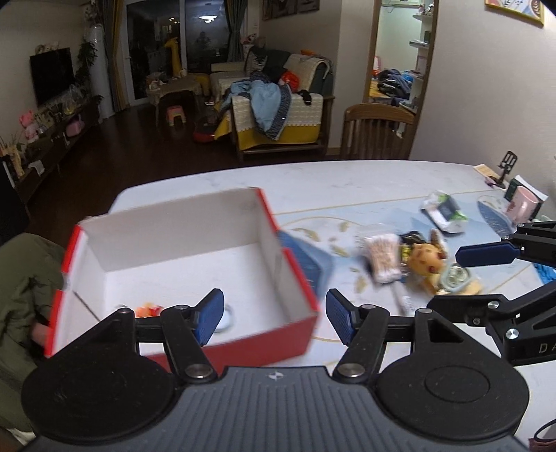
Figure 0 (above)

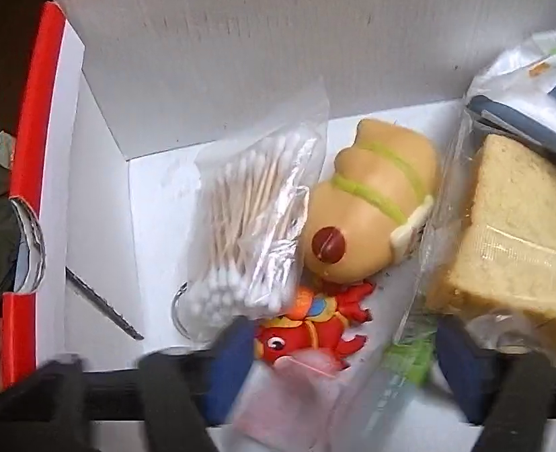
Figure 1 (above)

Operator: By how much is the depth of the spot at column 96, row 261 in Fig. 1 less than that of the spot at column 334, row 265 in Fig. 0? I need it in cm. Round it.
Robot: 23 cm.
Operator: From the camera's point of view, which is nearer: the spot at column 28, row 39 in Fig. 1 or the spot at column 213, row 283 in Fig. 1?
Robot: The spot at column 213, row 283 in Fig. 1.
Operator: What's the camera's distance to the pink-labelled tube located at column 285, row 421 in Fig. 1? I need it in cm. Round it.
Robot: Approx. 20 cm.
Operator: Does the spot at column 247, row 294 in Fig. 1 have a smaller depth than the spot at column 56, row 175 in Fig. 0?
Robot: Yes.
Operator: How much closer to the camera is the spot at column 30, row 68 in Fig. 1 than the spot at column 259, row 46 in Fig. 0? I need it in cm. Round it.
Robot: 331 cm.
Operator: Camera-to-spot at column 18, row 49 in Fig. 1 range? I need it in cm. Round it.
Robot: Approx. 141 cm.
